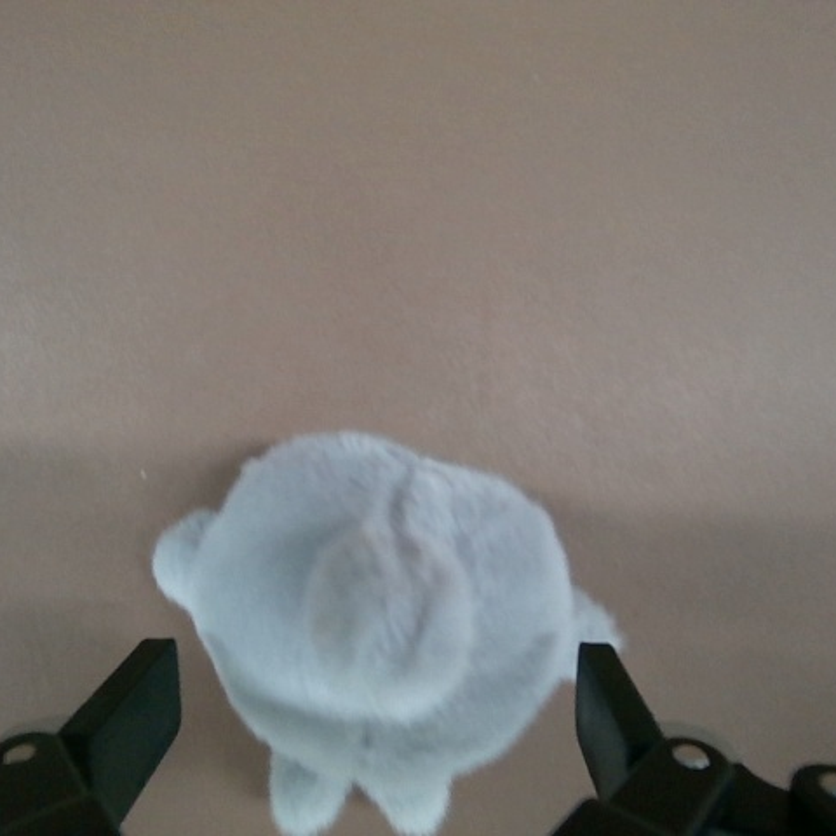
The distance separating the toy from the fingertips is 17 mm.
